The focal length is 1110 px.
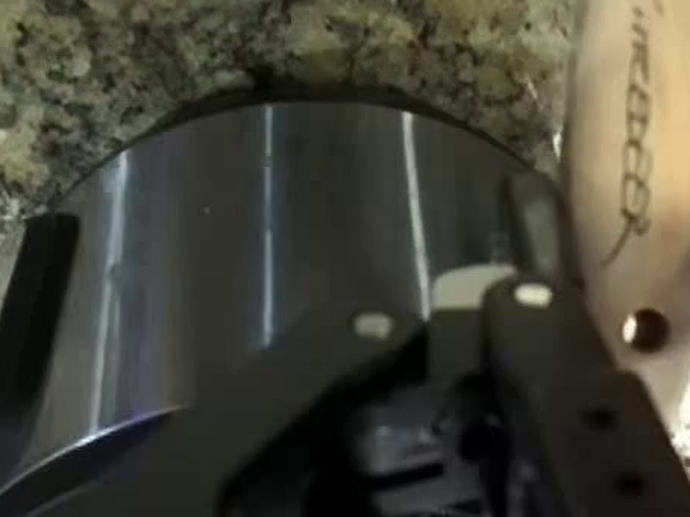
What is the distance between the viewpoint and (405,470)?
122 millimetres

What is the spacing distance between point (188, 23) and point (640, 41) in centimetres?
28.7

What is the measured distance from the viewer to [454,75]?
43.8 cm

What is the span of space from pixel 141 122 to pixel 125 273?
0.373 ft

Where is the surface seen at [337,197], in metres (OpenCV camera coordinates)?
(-0.002, -0.020, 0.358)

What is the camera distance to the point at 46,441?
0.31 meters

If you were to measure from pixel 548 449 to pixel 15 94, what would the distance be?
0.38m

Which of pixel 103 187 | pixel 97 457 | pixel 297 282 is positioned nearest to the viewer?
pixel 97 457

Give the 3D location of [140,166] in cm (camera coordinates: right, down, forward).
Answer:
(-7.0, -3.3, 39.1)

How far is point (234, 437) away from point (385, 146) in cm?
28.3

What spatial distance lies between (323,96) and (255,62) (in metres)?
0.04

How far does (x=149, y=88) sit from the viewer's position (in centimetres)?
43.8

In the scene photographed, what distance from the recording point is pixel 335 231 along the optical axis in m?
0.34

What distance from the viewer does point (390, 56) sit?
0.43 metres

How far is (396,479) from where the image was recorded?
0.401 feet

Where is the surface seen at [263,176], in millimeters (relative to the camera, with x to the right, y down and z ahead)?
(-26, -27, 365)

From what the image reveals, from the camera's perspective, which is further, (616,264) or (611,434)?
(616,264)

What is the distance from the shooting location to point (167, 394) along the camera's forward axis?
11.85 inches

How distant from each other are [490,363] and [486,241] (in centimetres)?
24.8

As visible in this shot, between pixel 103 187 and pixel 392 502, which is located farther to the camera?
pixel 103 187

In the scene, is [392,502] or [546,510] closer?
[546,510]

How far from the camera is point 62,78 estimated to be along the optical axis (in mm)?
433

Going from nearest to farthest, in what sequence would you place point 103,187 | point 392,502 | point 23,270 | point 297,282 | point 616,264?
1. point 392,502
2. point 616,264
3. point 297,282
4. point 23,270
5. point 103,187
